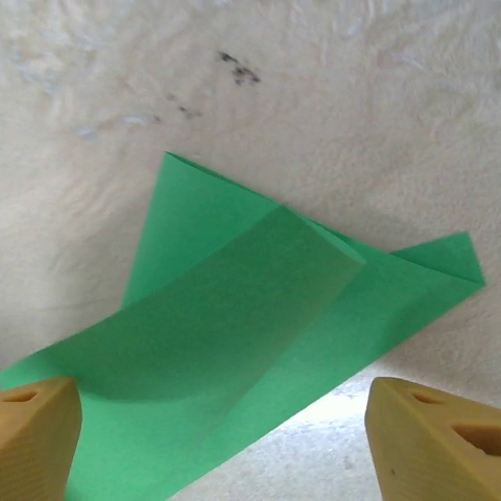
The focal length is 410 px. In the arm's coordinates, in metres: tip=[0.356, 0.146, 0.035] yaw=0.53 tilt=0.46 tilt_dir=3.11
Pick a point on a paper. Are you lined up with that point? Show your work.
Paper: pixel (234, 303)
Where the gripper would land: (252, 358)
Gap right in the image ≈ -0.005 m
Gap up in the image ≈ 0.016 m
Image right, in the arm's axes = (cos(yaw), sin(yaw)) = (cos(0.53), sin(0.53)) = (0.863, 0.506)
Image up, in the arm's axes = (-sin(yaw), cos(yaw)) = (-0.506, 0.863)
Move = gap right · image right + gap up · image up = -0.005 · (0.863, 0.506) + 0.016 · (-0.506, 0.863) = (-0.012, 0.011) m
Target = tip + move = (0.356, 0.146) + (-0.012, 0.011) = (0.344, 0.157) m
Distance to move = √((-0.012)² + 0.011²) = 0.016 m
Lined up (within 0.02 m)? 0.016 < 0.02, so yes
